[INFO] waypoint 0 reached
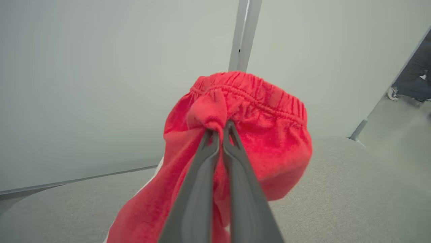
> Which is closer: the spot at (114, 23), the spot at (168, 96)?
the spot at (114, 23)
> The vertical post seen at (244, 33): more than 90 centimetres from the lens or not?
no
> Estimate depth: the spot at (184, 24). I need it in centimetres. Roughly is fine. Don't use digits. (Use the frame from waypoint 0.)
forty-eight centimetres
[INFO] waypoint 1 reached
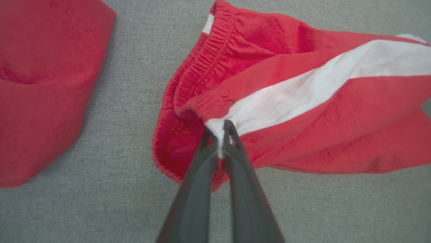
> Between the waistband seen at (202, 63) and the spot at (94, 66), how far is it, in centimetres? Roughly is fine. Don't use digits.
nine centimetres
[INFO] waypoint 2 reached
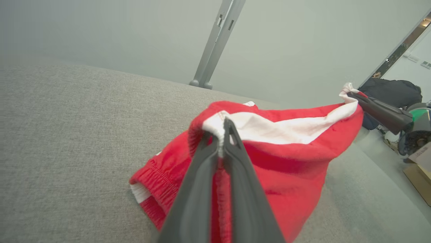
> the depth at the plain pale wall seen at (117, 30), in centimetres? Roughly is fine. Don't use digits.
fifty centimetres
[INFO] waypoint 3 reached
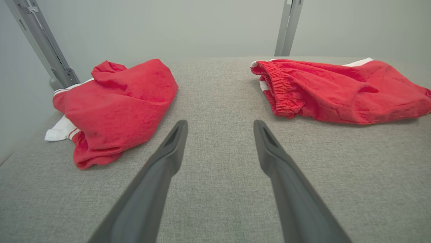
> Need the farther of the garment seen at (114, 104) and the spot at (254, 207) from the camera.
the garment seen at (114, 104)
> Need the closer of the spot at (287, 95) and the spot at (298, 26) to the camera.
the spot at (287, 95)
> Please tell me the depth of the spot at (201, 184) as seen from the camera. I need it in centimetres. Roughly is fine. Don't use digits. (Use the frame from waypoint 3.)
seventeen centimetres
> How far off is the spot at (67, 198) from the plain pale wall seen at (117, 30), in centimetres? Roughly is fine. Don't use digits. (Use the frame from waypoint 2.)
fifty-three centimetres
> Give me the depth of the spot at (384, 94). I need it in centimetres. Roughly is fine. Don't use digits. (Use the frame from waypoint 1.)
thirteen centimetres
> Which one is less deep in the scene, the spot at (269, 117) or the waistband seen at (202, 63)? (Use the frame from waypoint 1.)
the spot at (269, 117)
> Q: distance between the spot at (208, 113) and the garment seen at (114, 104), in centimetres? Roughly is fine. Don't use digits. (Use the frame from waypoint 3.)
twelve centimetres
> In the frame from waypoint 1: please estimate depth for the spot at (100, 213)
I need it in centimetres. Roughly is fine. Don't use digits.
fourteen centimetres
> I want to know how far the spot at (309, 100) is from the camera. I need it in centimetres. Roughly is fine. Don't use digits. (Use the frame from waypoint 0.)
eighty-two centimetres
